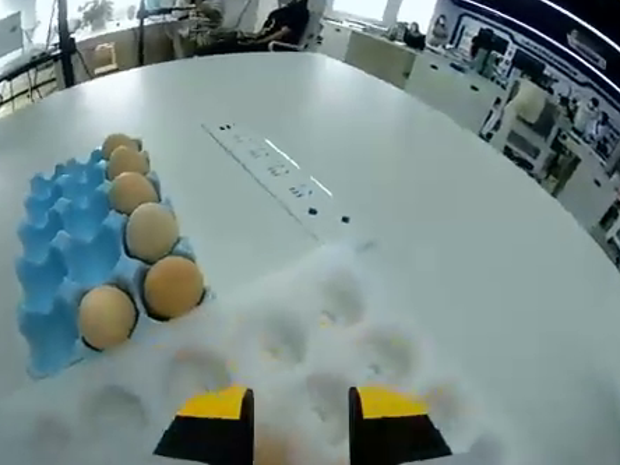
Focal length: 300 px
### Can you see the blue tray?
Yes

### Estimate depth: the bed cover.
Bed cover not found

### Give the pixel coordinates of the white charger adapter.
Not visible

